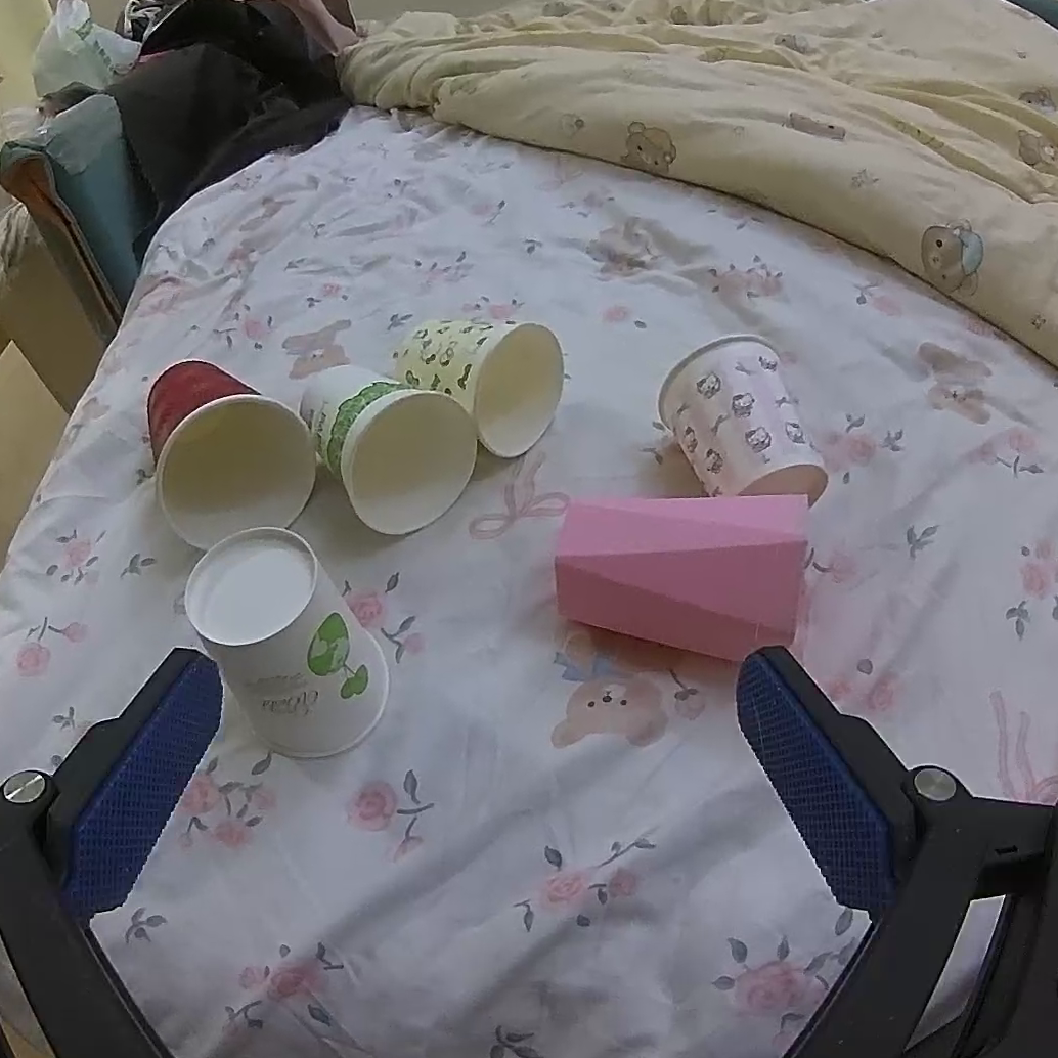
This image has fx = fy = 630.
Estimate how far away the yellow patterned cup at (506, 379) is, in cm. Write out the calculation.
Real span: about 8.3 cm
Edges: (432, 321), (552, 416)
Span in the image = sqrt((552 - 432)^2 + (416 - 321)^2) = 153 px
Depth = focal length * real span / span in the image = 630 * 8.3 / 153 = 34.2 cm
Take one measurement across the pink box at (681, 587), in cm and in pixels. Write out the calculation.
Real span: about 5.8 cm
Edges: (681, 498), (681, 648)
Span in the image = 648 - 498 = 150 px
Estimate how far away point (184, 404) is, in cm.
29.7
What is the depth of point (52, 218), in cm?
50.3
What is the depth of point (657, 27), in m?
0.692
